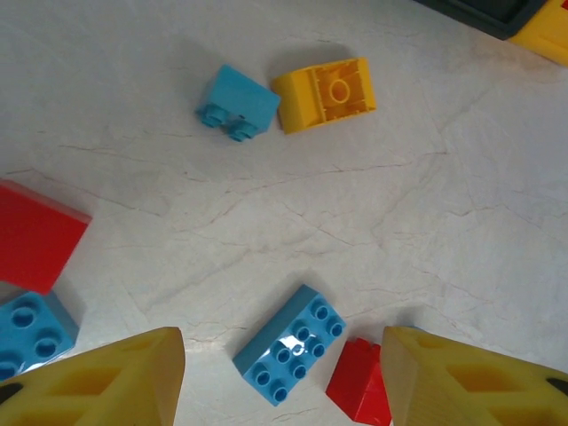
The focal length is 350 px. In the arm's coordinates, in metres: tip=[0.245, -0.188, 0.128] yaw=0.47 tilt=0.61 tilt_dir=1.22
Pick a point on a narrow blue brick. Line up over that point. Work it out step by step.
Narrow blue brick: pixel (38, 330)
Spot straight below the gripper: (189, 270)
Offset right in the picture ≈ -0.069 m
Offset up in the picture ≈ -0.016 m
Picture right, in the arm's axes = (cos(yaw), sin(yaw)) = (cos(0.47), sin(0.47)) = (0.892, 0.453)
Picture up, in the arm's axes = (-sin(yaw), cos(yaw)) = (-0.453, 0.892)
Move = offset right · picture right + offset up · picture up = -0.069 · (0.892, 0.453) + (-0.016) · (-0.453, 0.892) = (-0.054, -0.046) m
Target = tip + move = (0.245, -0.188) + (-0.054, -0.046) = (0.191, -0.234) m
Length of the move = √((-0.054)² + (-0.046)²) = 0.071 m
Already lined up (within 0.02 m)? 0.071 ≥ 0.02, so no
